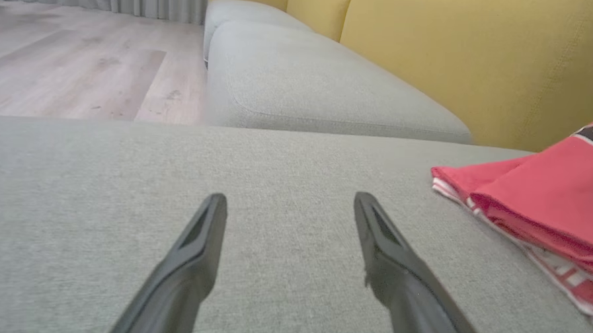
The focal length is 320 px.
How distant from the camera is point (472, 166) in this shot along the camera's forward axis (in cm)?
32.4

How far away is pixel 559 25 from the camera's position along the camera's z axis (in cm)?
62.1

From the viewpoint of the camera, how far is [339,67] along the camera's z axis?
0.832 m

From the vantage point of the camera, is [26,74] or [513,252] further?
[26,74]

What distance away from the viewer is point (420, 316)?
6.4 cm

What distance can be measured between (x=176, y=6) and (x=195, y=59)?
1497mm

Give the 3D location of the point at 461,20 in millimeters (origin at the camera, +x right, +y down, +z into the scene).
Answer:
(429, -381, 847)

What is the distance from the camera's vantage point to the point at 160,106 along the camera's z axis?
52.36 inches

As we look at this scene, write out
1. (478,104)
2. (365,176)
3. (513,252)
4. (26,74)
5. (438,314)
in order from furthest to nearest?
(26,74), (478,104), (365,176), (513,252), (438,314)

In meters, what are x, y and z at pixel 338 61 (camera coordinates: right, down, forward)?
(0.116, -0.292, 0.911)

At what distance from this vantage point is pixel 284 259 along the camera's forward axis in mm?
202

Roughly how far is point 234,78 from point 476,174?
532 mm

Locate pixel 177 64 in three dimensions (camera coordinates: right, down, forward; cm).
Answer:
(-70.8, -60.9, 191.2)

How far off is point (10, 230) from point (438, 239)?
289mm

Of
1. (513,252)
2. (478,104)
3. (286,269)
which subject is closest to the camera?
(286,269)

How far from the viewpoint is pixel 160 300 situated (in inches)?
2.56

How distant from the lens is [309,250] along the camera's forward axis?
0.698ft

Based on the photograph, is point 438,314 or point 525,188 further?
point 525,188

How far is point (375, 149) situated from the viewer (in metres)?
0.395

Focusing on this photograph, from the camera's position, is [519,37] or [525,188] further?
[519,37]

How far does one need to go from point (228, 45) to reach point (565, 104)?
85.9cm

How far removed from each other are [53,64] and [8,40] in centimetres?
51.6

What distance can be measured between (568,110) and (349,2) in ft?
3.831
